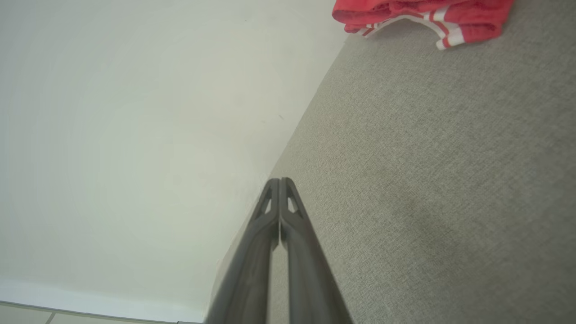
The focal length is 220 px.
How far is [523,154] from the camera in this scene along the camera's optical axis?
0.12 metres

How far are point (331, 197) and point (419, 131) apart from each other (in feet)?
0.38

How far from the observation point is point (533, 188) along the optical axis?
11.1 cm

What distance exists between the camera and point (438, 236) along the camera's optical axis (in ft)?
0.49

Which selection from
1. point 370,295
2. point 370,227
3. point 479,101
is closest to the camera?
point 479,101

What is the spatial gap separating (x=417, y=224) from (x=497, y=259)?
5.4 cm

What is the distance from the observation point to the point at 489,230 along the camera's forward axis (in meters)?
0.12

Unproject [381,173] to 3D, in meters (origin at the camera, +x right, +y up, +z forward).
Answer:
(0.091, 0.005, 0.213)

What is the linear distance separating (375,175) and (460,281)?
113 millimetres

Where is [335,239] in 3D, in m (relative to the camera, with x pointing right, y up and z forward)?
(0.051, -0.065, 0.238)

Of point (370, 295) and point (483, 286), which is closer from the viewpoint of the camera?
point (483, 286)

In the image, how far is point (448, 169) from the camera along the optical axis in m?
0.16

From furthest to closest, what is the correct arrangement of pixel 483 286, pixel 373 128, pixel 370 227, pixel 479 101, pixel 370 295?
1. pixel 373 128
2. pixel 370 227
3. pixel 370 295
4. pixel 479 101
5. pixel 483 286

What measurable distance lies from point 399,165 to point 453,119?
0.05 meters

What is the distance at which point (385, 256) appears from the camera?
0.587 feet

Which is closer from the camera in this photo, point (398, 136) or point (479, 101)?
point (479, 101)

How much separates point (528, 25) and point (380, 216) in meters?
0.17

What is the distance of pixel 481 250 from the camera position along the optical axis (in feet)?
0.40

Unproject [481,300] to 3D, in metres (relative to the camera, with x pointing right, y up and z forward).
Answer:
(0.105, -0.066, 0.114)

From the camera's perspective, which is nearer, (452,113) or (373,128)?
(452,113)

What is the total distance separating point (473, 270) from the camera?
12.3 centimetres

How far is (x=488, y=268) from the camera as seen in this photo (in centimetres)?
11.6
